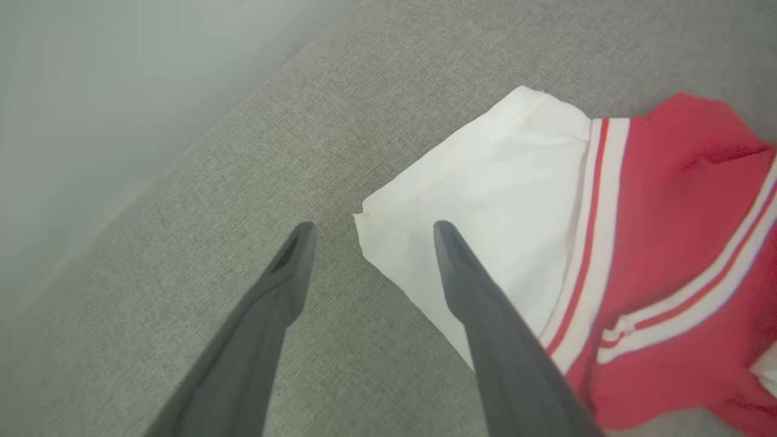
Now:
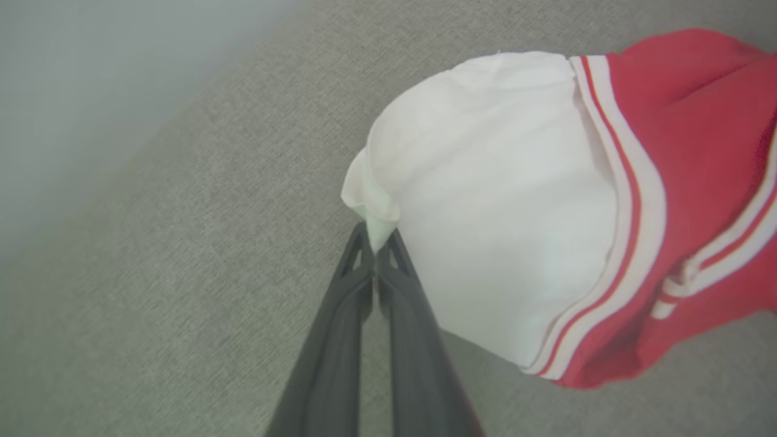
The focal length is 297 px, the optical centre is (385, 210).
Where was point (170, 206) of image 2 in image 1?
[120, 321]
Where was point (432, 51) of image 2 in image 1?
[381, 159]
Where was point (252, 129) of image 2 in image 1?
[201, 240]
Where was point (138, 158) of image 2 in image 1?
[89, 263]
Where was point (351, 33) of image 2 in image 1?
[301, 135]
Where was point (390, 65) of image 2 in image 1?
[338, 174]
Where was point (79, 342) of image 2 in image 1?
out of view
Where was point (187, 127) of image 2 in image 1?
[137, 231]
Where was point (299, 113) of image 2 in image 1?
[248, 224]
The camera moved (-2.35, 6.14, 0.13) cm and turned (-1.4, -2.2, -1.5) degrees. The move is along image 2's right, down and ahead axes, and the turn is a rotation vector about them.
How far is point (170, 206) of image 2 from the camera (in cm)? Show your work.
Same point in image 1: (120, 321)
Lens distortion: too large to triangulate
Estimated depth ~ 18.0 cm
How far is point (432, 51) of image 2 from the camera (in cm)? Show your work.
Same point in image 1: (381, 159)
Lens distortion: small
Without the rotation = (381, 159) rotated by (1.4, 2.2, 1.5) degrees = (394, 152)
Parallax in y = 152 - 51 = 101 px
Pixels from centre = 152 - 210 = -58 px
Depth = (focal length * move down - pixels from centre * move ahead) / parallax = (297 * 6.14 - (-58) * 0.13) / 101 = (1823.58 - (-7.54)) / 101 = 1831.12 / 101 = 18.1 cm
